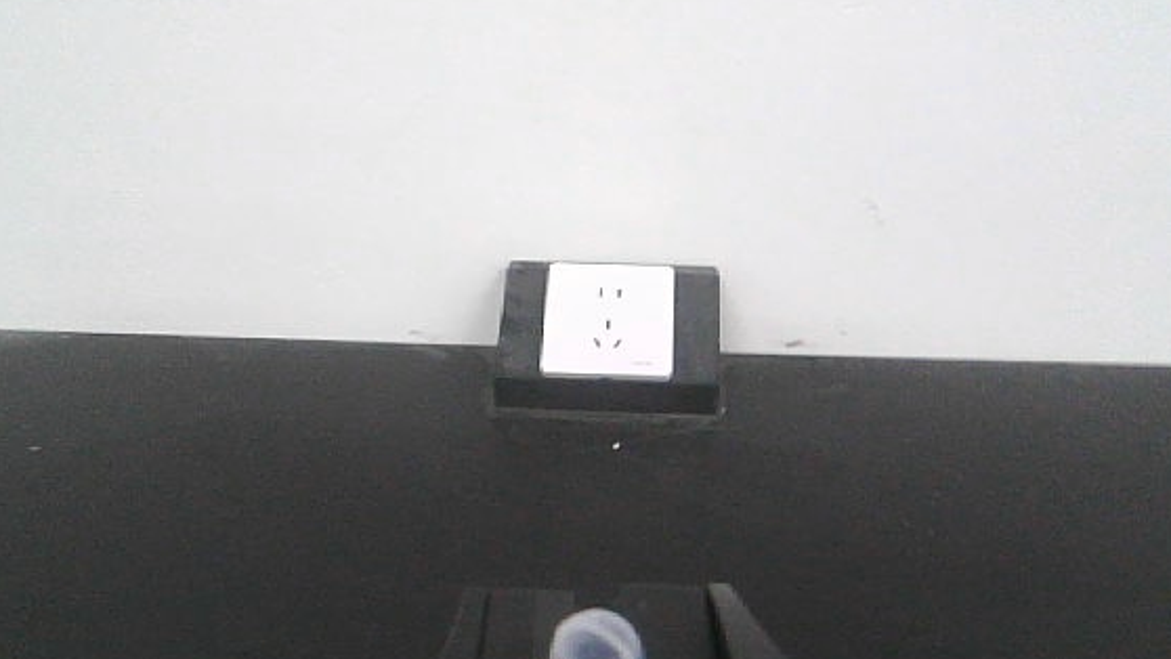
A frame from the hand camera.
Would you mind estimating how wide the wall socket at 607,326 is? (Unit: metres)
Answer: 0.088 meters
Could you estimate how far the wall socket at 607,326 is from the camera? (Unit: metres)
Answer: 0.683 meters
